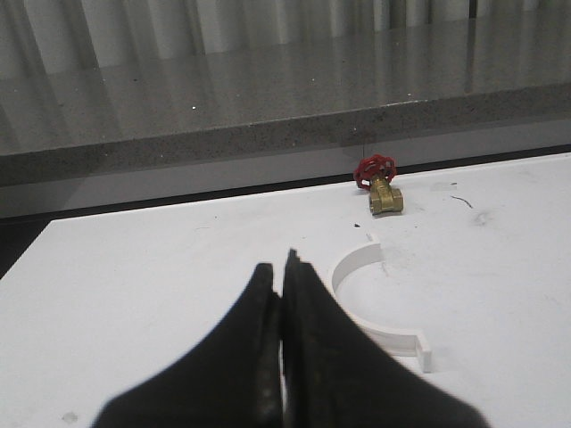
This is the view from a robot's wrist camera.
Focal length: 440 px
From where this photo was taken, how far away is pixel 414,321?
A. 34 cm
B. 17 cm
A. 34 cm
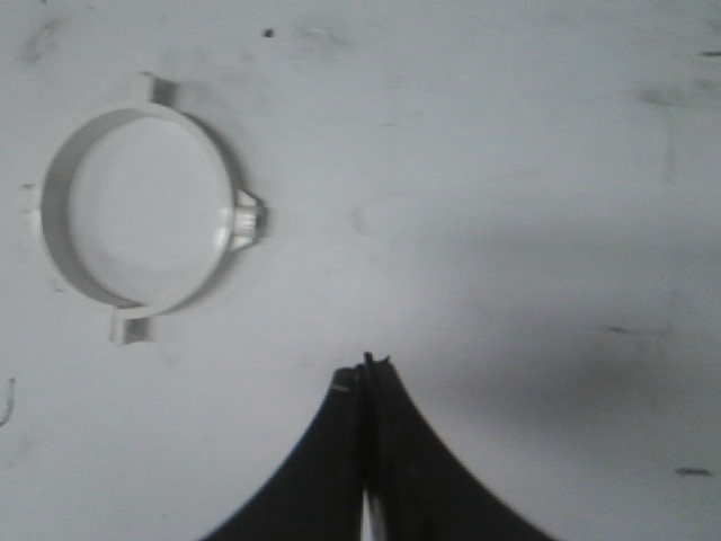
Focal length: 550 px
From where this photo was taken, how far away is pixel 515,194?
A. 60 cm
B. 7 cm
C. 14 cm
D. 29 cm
D. 29 cm
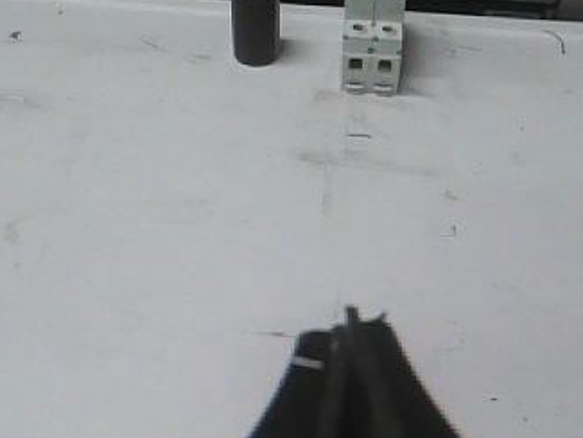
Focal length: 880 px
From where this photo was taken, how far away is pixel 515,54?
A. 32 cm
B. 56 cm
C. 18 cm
B. 56 cm
